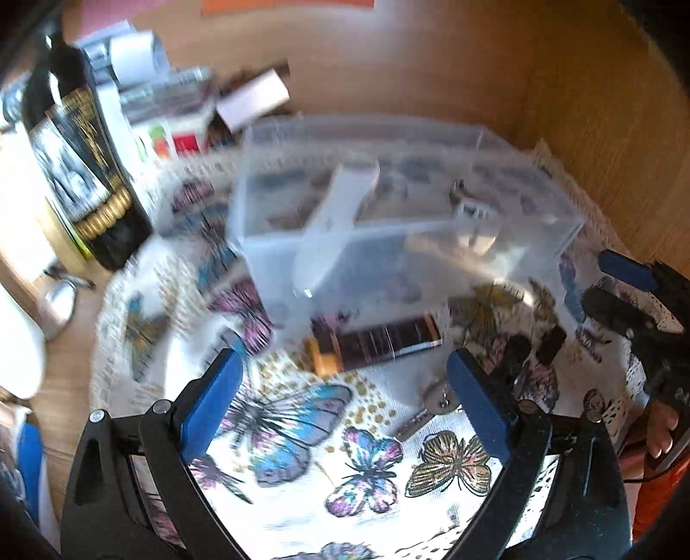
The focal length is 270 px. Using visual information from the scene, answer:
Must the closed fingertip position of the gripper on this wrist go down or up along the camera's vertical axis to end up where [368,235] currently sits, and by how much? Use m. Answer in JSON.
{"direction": "up", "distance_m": 0.053}

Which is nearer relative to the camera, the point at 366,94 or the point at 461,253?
the point at 461,253

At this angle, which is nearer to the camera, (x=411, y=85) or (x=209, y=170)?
(x=209, y=170)

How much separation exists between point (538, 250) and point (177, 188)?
32.9 centimetres

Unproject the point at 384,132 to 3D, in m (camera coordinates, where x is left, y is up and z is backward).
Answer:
(-0.037, 0.141, -0.225)

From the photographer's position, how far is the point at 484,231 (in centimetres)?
12.9

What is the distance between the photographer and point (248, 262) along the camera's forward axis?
107 millimetres

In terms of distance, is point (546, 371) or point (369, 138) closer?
point (546, 371)

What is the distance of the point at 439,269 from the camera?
15.4 centimetres

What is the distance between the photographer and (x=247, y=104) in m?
0.21

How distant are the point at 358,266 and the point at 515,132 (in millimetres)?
486

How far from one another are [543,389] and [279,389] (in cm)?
17.7

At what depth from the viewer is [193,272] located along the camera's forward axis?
172 mm

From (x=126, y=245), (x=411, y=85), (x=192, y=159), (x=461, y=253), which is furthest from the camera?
(x=411, y=85)

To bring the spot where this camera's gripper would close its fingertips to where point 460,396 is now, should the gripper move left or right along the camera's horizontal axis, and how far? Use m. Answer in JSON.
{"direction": "right", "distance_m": 0.046}

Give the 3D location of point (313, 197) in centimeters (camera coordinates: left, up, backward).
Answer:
(3.0, 7.5, -23.7)

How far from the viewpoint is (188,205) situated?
0.21 metres

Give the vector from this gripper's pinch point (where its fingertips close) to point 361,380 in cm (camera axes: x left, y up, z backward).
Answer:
(-0.9, -2.3, -1.1)

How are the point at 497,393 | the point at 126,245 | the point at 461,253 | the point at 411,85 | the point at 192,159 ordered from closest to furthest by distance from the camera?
the point at 497,393 → the point at 461,253 → the point at 126,245 → the point at 192,159 → the point at 411,85

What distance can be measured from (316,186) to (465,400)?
226mm

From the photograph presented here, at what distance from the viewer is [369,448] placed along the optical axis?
118 millimetres

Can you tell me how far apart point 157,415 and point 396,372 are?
4.90 inches

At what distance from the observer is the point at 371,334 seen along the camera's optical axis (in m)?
0.15

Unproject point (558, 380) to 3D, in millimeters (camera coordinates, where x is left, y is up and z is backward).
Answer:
(-159, -76, -139)

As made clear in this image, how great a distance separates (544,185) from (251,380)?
0.28 m

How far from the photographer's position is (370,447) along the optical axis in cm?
11.8

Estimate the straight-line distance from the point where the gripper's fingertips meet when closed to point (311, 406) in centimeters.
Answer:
3.9
